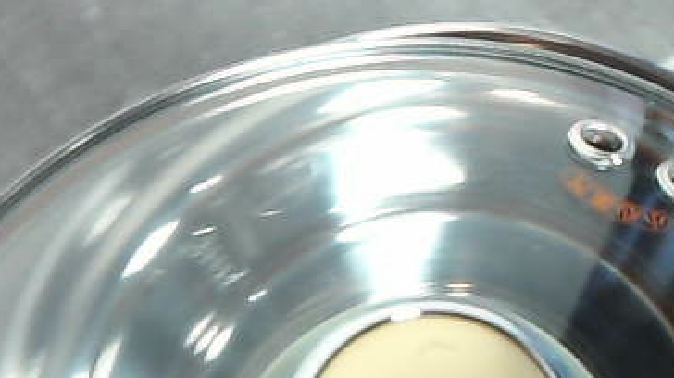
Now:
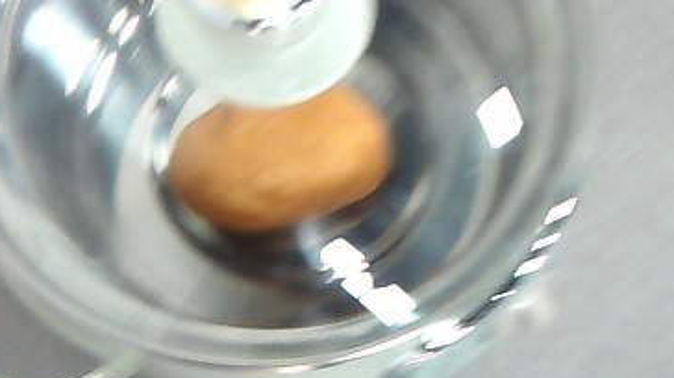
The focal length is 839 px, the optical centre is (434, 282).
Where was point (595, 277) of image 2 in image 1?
out of view
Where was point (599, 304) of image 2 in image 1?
out of view
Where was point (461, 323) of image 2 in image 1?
out of view
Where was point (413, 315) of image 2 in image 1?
out of view
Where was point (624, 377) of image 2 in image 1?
out of view
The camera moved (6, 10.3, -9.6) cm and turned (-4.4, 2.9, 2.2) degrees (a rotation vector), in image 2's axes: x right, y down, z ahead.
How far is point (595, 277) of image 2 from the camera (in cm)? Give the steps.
Same point in image 1: out of view, so can't triangulate
Depth ≈ 45.2 cm
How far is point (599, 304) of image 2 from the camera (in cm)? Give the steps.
Same point in image 1: out of view, so can't triangulate
Depth ≈ 44.9 cm
